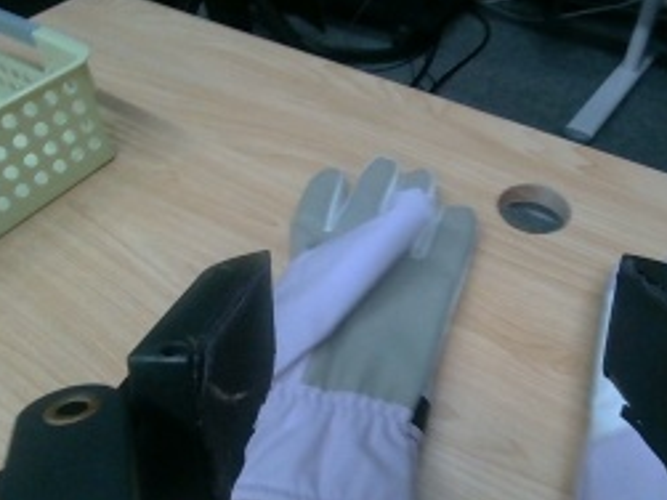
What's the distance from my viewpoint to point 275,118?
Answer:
~0.478 m.
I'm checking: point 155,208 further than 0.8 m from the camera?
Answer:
No.
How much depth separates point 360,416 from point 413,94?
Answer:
~0.230 m.
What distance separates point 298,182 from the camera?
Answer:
~0.423 m.
